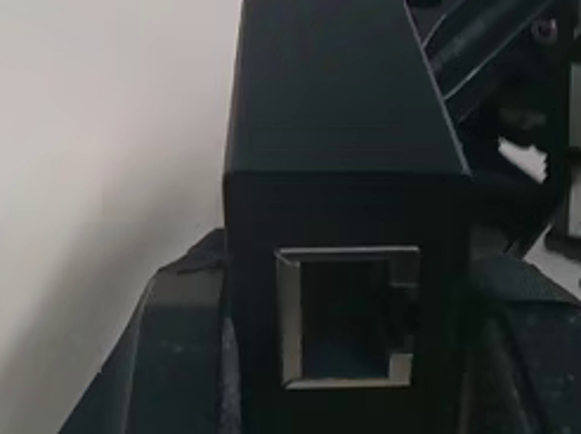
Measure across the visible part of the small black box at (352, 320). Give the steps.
Actual span: about 1.8 cm
Edge pixels: (234, 320), (452, 320)
Span in pixels = 452 - 234 = 218 px
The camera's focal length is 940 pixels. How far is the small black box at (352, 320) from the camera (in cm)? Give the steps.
Depth = focal length * actual span / span in pixels = 940 * 1.8 / 218 = 7.8 cm
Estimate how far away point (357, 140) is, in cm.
7.9
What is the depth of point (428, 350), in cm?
7.8
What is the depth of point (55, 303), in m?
0.217
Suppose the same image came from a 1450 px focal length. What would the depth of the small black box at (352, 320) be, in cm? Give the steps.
Depth = focal length * actual span / span in pixels = 1450 * 1.8 / 218 = 12.0 cm
